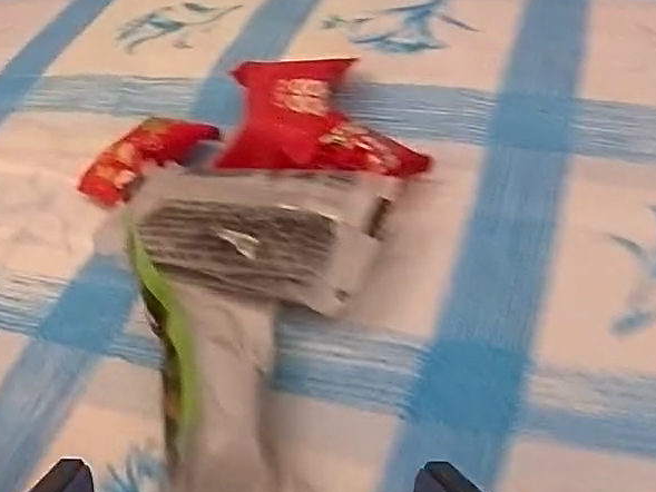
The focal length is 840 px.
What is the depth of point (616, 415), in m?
0.196
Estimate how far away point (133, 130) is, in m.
0.302
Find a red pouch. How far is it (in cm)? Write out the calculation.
Location: (157, 139)
Edge pixels: (84, 194), (190, 122)
Size in the image = sqrt((190 - 84)^2 + (194 - 122)^2) = 128 px
Actual size ≈ 4.7 cm
Depth = focal length * actual size / size in the image = 840 * 4.7 / 128 = 30.8 cm
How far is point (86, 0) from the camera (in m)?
0.431
